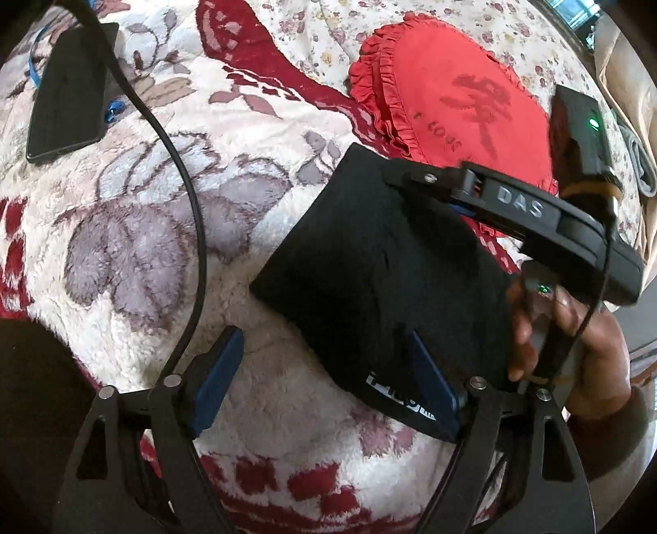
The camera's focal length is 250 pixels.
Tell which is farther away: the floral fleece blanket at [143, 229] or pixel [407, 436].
I think pixel [407, 436].
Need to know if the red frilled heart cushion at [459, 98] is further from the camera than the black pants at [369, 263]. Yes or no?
Yes
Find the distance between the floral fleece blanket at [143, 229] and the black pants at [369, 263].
My estimate is 0.126 m.
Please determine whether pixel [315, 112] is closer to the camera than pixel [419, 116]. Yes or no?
Yes
